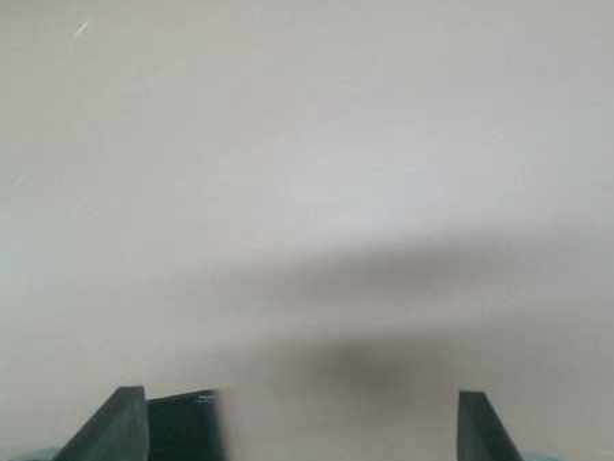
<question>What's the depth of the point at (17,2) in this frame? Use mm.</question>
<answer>361 mm.</answer>
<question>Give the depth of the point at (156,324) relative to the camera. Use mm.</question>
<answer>349 mm.</answer>
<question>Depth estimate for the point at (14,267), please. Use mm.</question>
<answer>364 mm.</answer>
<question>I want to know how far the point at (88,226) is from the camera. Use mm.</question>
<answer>355 mm.</answer>
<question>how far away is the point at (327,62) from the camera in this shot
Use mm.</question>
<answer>329 mm.</answer>
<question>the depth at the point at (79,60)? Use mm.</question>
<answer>354 mm.</answer>
